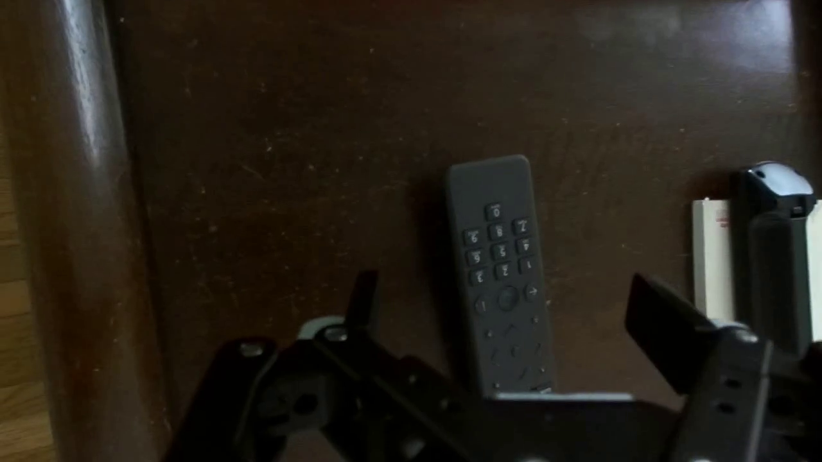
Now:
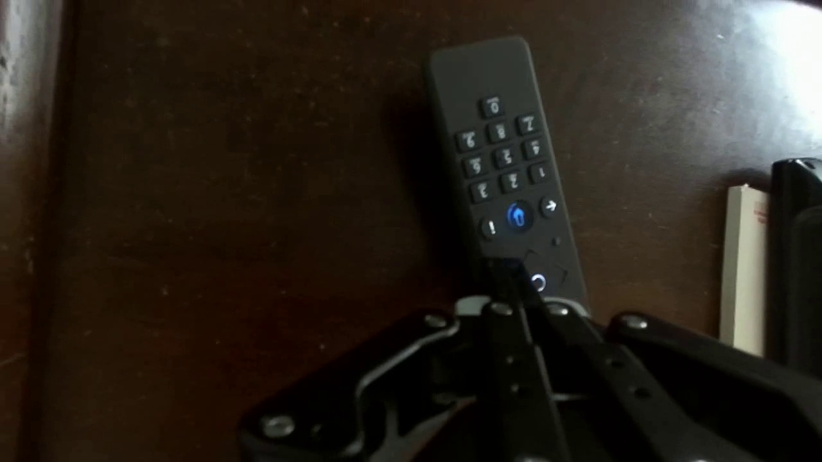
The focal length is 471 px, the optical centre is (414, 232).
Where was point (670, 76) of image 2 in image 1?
[628, 119]
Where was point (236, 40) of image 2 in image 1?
[264, 209]
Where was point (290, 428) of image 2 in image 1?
on the gripper
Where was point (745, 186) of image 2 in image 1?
[705, 199]
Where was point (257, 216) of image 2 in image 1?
hidden
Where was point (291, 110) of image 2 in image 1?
[316, 250]
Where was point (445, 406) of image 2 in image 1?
on the gripper
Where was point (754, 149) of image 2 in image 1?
[714, 160]
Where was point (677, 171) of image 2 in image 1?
[644, 200]
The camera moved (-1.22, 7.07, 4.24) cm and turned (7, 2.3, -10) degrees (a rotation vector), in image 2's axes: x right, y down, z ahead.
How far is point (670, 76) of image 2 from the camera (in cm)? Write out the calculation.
Match in image 1: (628, 119)
Lens distortion: small
With the camera's turn undone = (628, 119) rotated by (-7, -2.3, 10) degrees = (613, 215)
Parallax in y = 215 - 76 = 139 px
Pixels from centre = 215 - 232 = -17 px
Depth = (focal length * move down - pixels from centre * move ahead) / parallax = (471 * 7.07 - (-17) * 4.24) / 139 = (3329.97 - (-72.08)) / 139 = 3402.05 / 139 = 24.5 cm
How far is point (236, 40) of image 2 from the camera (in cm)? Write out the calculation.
Match in image 1: (264, 209)
Lens distortion: small
With the camera's turn undone = (264, 209) rotated by (-7, -2.3, 10) degrees = (245, 239)
Parallax in y = 239 - 40 = 199 px
Pixels from centre = 239 - 232 = 7 px
Depth = (focal length * move down - pixels from centre * move ahead) / parallax = (471 * 7.07 - 7 * 4.24) / 199 = (3329.97 - 29.68) / 199 = 3300.29 / 199 = 16.6 cm
